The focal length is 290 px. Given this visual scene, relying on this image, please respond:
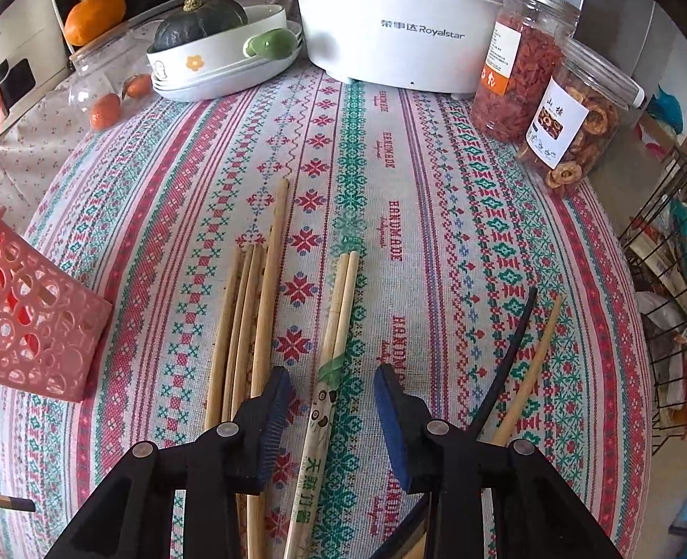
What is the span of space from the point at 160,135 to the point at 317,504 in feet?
0.999

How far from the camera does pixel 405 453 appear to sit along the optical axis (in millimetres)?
69

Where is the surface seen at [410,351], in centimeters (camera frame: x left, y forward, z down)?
(-3.1, 12.8, 3.3)

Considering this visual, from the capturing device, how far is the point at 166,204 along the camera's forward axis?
0.171 meters

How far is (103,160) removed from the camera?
0.204 metres

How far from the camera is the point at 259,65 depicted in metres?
0.208

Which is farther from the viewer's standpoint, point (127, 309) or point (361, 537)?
point (127, 309)

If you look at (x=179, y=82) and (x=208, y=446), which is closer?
(x=208, y=446)

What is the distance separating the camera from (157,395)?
11.6 centimetres

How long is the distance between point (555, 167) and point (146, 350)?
0.922 feet

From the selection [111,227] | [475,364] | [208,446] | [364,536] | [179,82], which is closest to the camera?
[208,446]

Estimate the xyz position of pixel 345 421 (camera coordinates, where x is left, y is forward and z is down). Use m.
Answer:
(-0.001, 0.114, 0.060)

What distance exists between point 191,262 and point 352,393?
11.2 cm

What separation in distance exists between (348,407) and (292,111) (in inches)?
8.79

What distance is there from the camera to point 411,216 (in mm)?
162

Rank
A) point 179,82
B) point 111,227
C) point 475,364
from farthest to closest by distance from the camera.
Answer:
point 179,82, point 111,227, point 475,364

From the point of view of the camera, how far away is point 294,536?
8.7 centimetres

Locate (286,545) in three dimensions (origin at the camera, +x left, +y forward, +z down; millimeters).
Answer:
(24, 85, 114)

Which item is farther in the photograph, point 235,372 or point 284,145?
point 284,145

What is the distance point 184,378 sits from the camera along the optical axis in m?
0.121

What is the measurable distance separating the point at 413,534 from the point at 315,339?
0.102m

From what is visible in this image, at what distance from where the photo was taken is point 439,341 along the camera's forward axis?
13.0 cm

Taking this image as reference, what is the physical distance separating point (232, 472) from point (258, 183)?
16.4 centimetres
